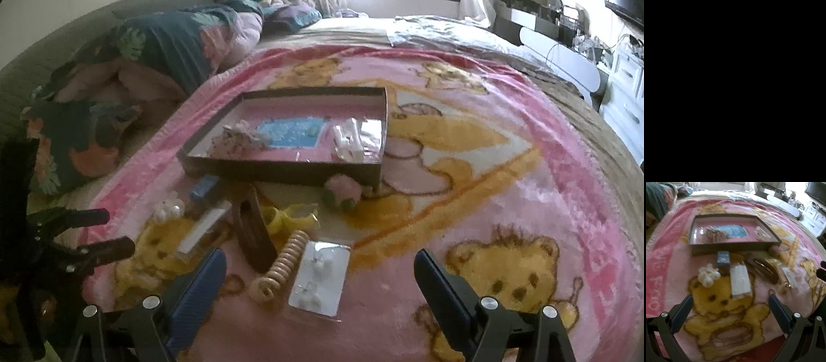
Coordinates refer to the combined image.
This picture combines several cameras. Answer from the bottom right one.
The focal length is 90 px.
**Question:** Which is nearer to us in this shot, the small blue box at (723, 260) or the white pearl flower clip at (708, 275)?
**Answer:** the white pearl flower clip

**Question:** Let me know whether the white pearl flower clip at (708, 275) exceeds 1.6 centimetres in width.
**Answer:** yes

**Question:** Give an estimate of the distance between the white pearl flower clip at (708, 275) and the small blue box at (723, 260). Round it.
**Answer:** 5 centimetres

